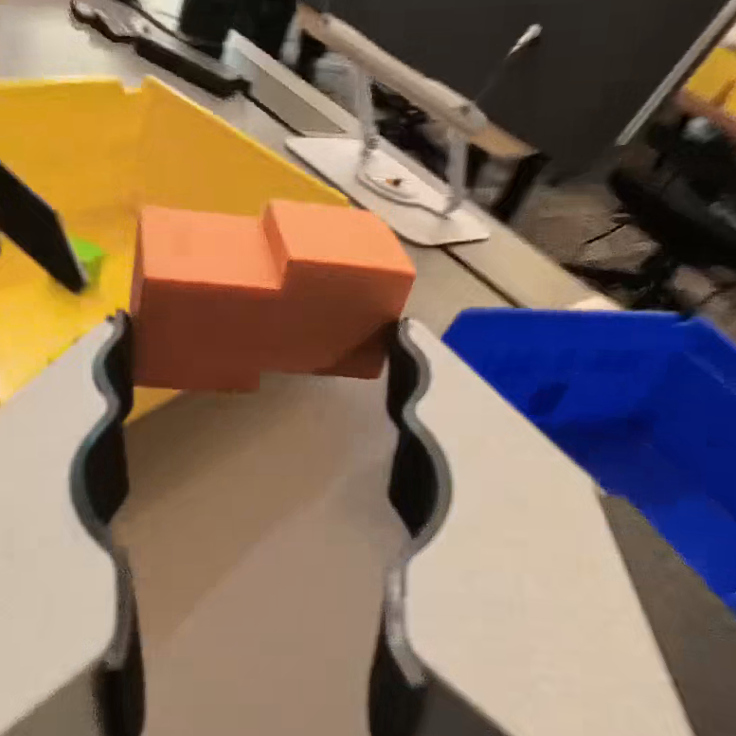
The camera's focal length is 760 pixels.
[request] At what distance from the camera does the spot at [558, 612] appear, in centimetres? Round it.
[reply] 8 centimetres.
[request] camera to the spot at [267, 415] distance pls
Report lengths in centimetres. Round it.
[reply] 48 centimetres.
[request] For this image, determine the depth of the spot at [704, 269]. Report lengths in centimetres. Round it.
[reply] 250 centimetres.
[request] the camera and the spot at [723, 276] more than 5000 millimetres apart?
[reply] No.
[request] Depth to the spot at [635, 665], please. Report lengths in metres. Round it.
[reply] 0.07 metres.
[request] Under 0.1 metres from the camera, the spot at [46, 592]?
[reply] Yes.
